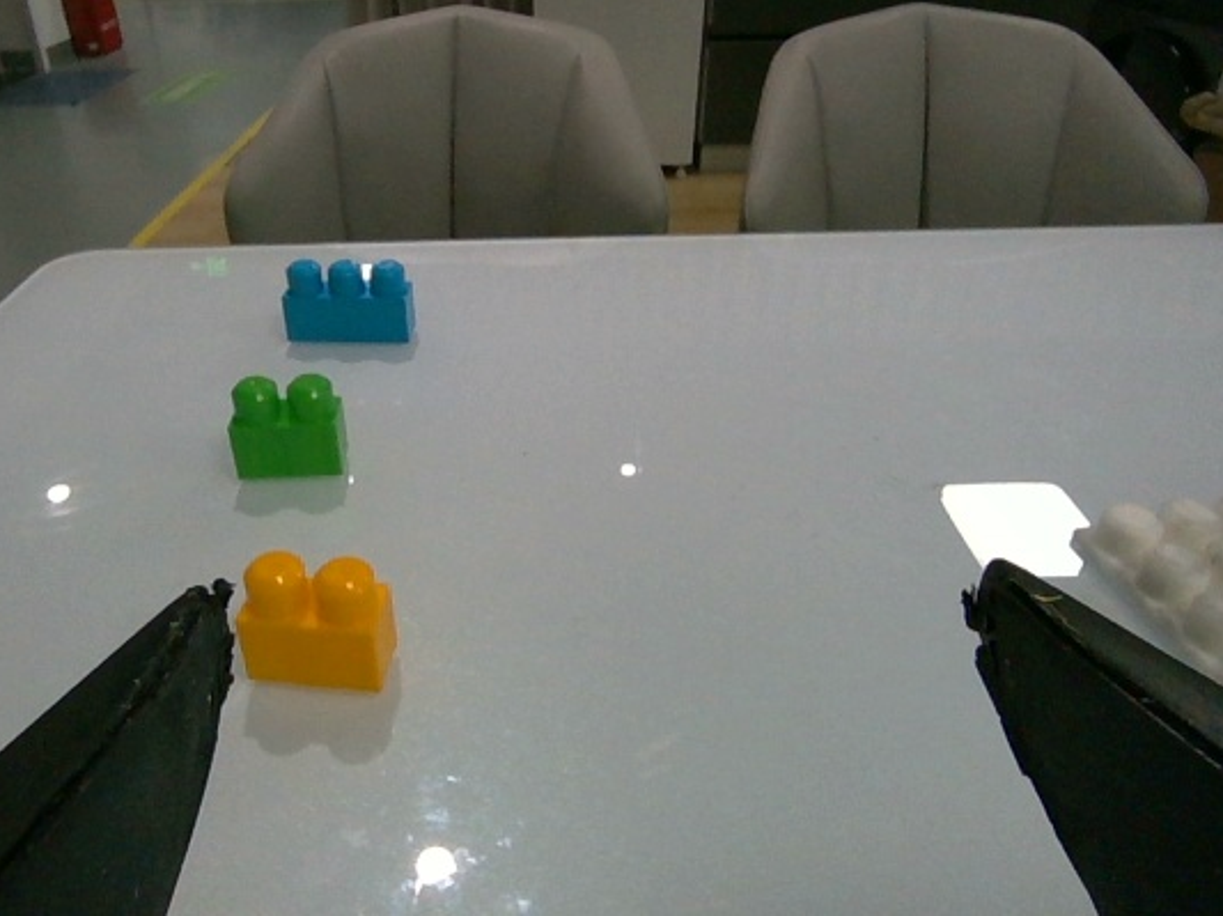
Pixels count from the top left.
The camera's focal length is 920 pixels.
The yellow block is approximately 7 centimeters in width.
